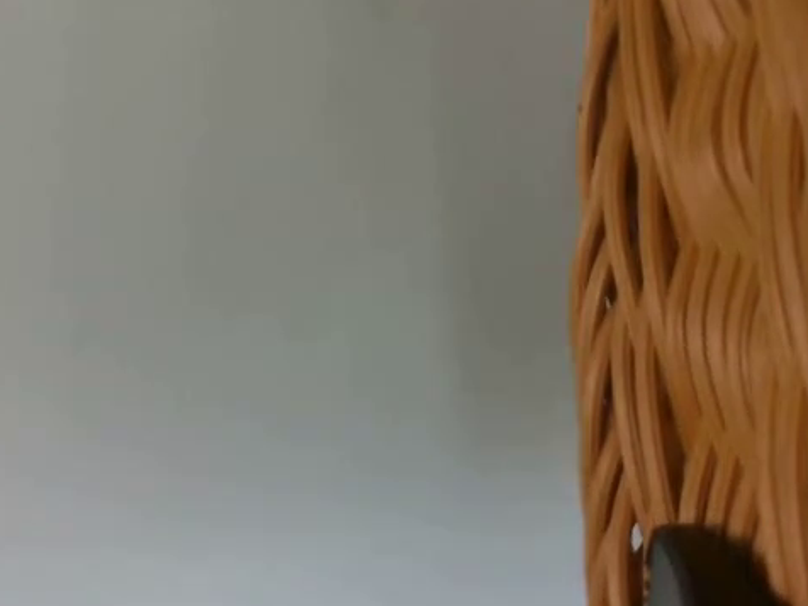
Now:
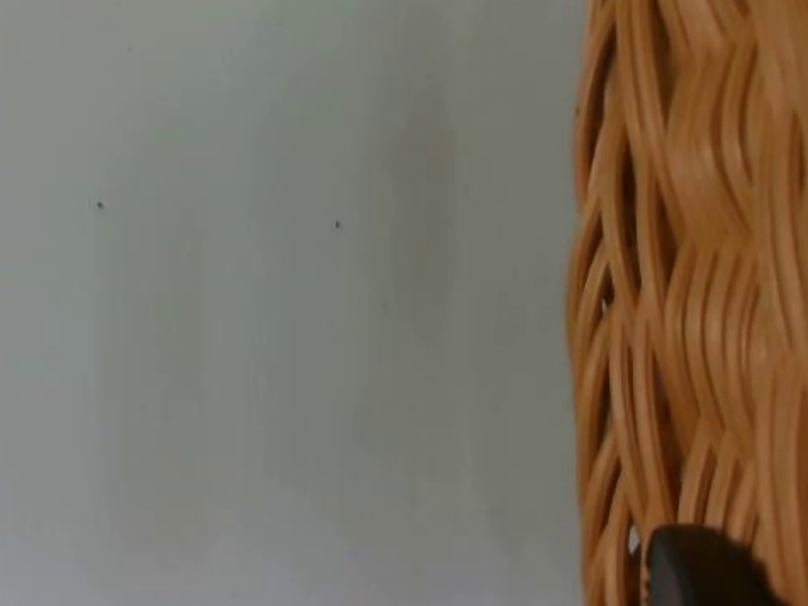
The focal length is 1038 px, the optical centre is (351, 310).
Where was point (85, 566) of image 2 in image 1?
[117, 534]
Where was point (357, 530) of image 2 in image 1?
[369, 492]
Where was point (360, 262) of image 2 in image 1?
[375, 238]
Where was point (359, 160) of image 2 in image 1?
[374, 136]
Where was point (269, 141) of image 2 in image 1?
[286, 122]
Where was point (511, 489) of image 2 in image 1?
[515, 449]
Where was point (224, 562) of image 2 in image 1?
[245, 526]
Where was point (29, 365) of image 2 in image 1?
[60, 352]
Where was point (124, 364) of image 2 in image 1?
[149, 347]
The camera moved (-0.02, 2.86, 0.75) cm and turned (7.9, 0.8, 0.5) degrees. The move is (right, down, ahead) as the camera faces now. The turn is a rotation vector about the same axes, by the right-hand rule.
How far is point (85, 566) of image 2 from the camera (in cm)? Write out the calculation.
In image 1: (117, 534)
Lens distortion: small
Corrected for the turn = (117, 534) rotated by (-7.9, -0.8, -0.5) degrees = (94, 693)
Shift in y = 693 − 566 = 127 px
Pixels from centre = 693 − 310 = 383 px
Depth = (focal length × move down − pixels from centre × move ahead) ÷ shift = (1038 × 2.86 − 383 × 0.75) ÷ 127 = (2968.68 − 287.25) ÷ 127 = 2681.43 ÷ 127 = 21.1 cm
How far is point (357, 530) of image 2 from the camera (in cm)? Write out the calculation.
In image 1: (369, 492)
Lens distortion: small
Corrected for the turn = (369, 492) rotated by (-7.9, -0.8, -0.5) degrees = (357, 644)
Shift in y = 644 − 530 = 114 px
Pixels from centre = 644 − 310 = 334 px
Depth = (focal length × move down − pixels from centre × move ahead) ÷ shift = (1038 × 2.86 − 334 × 0.75) ÷ 114 = (2968.68 − 250.5) ÷ 114 = 2718.18 ÷ 114 = 23.8 cm
